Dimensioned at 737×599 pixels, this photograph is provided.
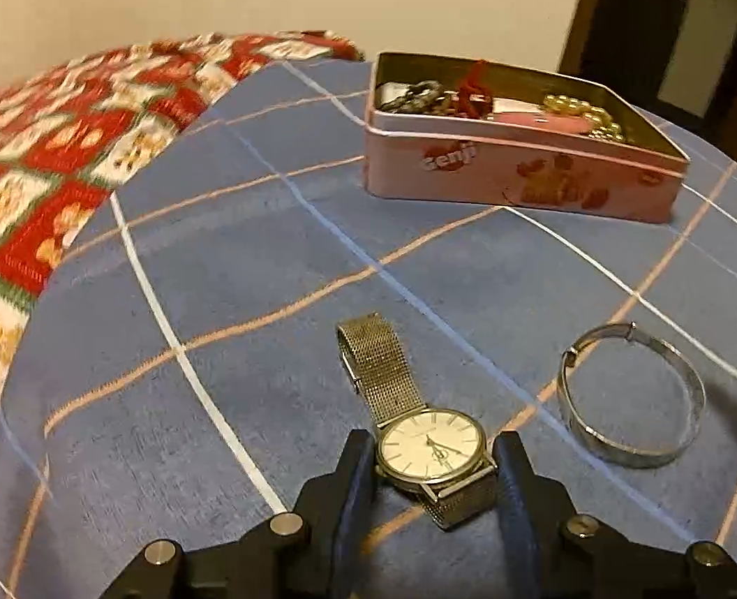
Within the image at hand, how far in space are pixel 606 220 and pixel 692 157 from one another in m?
0.214

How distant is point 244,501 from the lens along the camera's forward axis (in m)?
0.107

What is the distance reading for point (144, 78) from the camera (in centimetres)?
38.0

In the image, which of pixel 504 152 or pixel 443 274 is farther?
pixel 504 152

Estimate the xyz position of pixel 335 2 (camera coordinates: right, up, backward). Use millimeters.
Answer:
(-152, 1015, -1214)

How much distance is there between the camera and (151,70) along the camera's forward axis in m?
0.403

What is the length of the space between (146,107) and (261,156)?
0.575ft

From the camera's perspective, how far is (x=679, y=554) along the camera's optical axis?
0.055 m

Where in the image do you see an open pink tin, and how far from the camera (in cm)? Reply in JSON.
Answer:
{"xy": [518, 166], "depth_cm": 21.2}

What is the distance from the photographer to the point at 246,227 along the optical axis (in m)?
0.198

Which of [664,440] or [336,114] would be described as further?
[336,114]

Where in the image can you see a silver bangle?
(633,403)

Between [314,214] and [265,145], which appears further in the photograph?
[265,145]

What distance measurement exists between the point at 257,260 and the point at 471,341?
96mm

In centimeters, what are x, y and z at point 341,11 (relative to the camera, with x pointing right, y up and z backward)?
(-12.9, 98.8, -123.5)

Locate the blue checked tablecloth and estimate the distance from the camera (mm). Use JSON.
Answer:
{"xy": [259, 299], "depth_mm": 166}

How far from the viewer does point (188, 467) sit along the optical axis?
11.2cm

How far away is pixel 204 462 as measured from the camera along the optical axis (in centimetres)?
11.4

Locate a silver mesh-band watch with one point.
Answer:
(427, 454)

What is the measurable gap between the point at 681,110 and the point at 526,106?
326.0cm

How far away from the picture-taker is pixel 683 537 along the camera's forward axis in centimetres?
9.7
